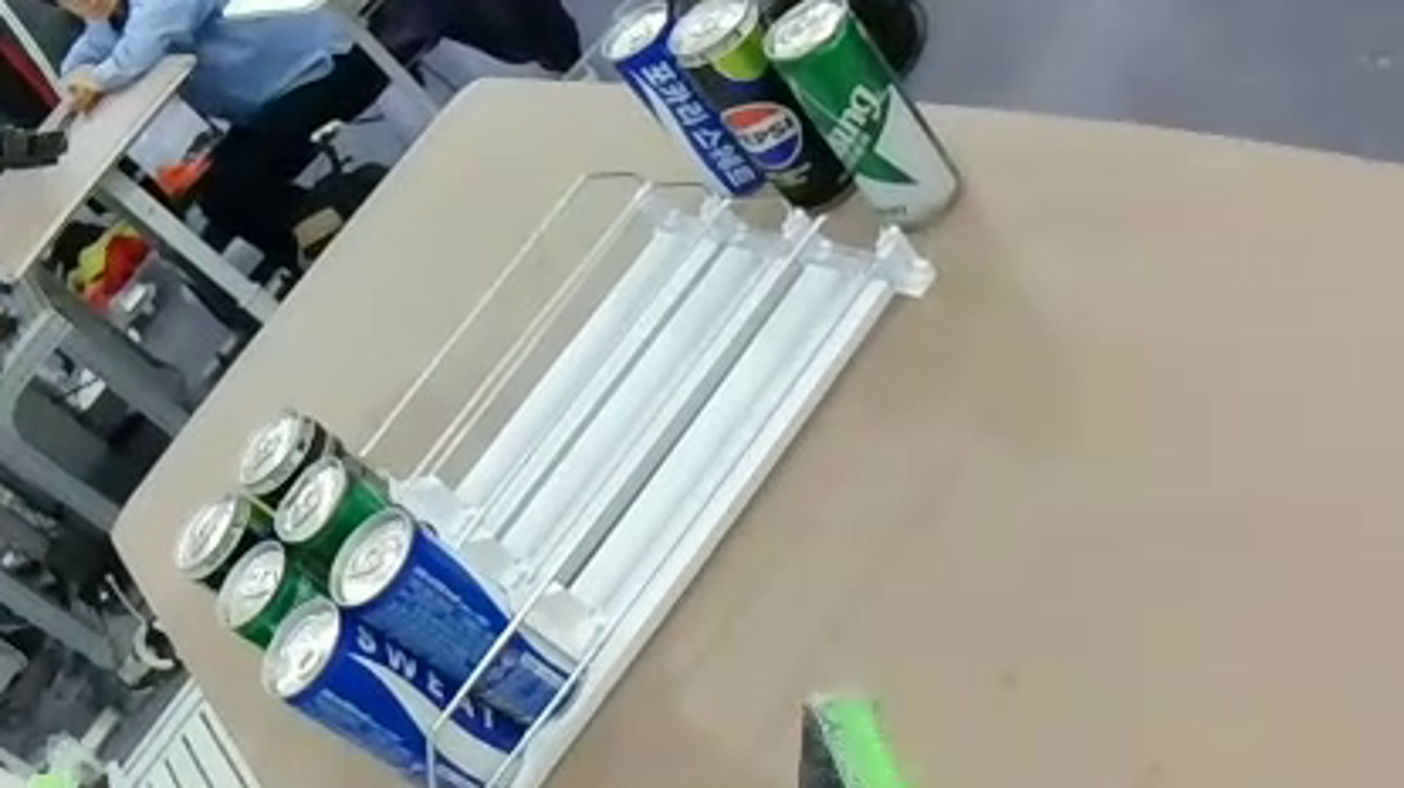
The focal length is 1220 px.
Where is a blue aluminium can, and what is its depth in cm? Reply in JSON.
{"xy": [333, 667], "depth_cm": 53.1}
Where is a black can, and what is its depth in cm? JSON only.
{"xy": [718, 42], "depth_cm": 65.2}
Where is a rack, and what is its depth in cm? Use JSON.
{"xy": [597, 465], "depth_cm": 71.3}
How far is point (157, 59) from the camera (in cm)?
269.1
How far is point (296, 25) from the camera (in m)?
2.725
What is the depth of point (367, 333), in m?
1.027
